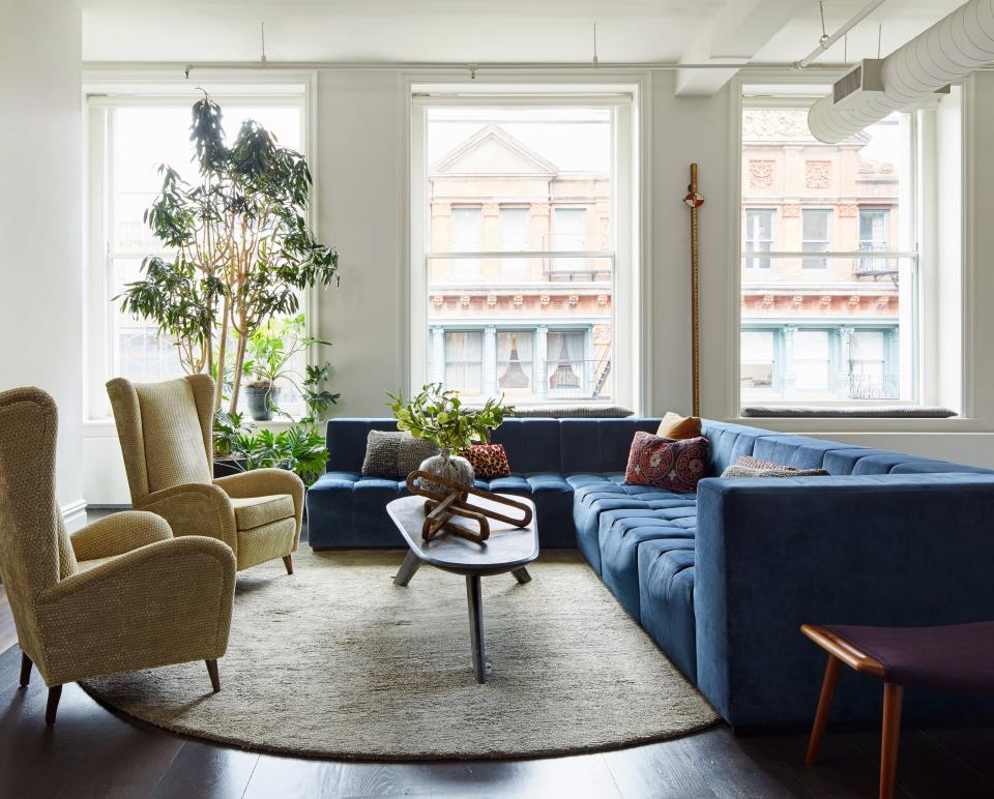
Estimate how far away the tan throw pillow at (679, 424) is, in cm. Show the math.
Opposite edges: (659, 424), (701, 431)
Actual size ≈ 25.3 cm
Size in the image = √((701 - 659)² + (431 - 424)²) = 43 px
Focal length ≈ 800 px
Depth = focal length · actual size / size in the image = 800 · 25.3 / 43 = 470.7 cm
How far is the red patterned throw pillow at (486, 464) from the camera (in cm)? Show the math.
Opposite edges: (461, 455), (507, 455)
Actual size ≈ 28.2 cm
Size in the image = 507 - 461 = 46 px
Depth = focal length · actual size / size in the image = 800 · 28.2 / 46 = 490.4 cm
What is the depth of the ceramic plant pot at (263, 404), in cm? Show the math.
Opposite edges: (261, 383), (261, 421)
Actual size ≈ 27.4 cm
Size in the image = 421 - 383 = 38 px
Depth = focal length · actual size / size in the image = 800 · 27.4 / 38 = 576.8 cm
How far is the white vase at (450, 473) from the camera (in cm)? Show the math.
Opposite edges: (418, 469), (473, 469)
Actual size ≈ 24.9 cm
Size in the image = 473 - 418 = 55 px
Depth = focal length · actual size / size in the image = 800 · 24.9 / 55 = 362.2 cm
